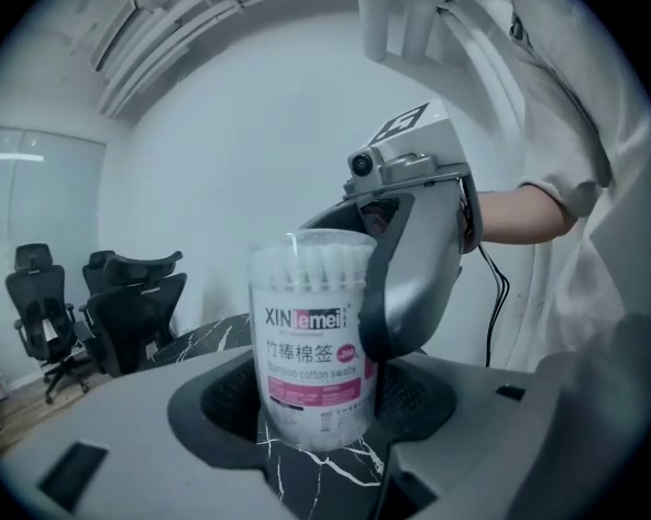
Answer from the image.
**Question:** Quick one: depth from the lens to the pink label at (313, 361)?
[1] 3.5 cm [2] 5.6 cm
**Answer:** 2

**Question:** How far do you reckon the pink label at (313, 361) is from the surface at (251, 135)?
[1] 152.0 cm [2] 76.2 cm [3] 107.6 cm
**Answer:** 3

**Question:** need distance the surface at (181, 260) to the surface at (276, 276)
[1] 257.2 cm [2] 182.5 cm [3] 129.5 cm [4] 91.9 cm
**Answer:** 3

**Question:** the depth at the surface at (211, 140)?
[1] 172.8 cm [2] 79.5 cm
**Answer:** 2

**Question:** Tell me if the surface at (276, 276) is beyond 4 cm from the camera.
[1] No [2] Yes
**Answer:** 2

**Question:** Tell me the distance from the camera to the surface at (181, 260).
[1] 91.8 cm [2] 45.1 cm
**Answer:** 1

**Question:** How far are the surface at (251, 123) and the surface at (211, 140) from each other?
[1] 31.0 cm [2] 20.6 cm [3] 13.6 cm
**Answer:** 1

